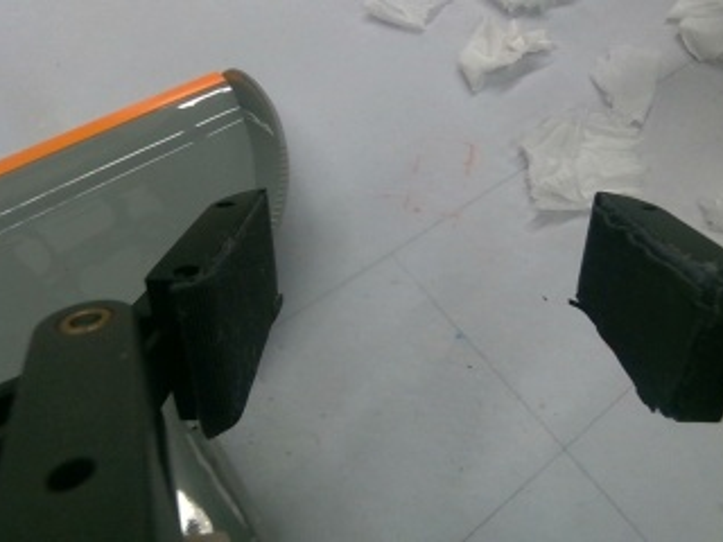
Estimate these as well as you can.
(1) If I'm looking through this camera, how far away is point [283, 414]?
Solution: roughly 164mm
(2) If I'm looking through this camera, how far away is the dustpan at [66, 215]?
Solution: roughly 212mm
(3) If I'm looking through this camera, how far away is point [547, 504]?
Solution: roughly 143mm
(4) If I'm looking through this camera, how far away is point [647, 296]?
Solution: roughly 82mm
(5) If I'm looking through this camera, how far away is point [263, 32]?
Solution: roughly 270mm
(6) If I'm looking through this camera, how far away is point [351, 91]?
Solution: roughly 242mm
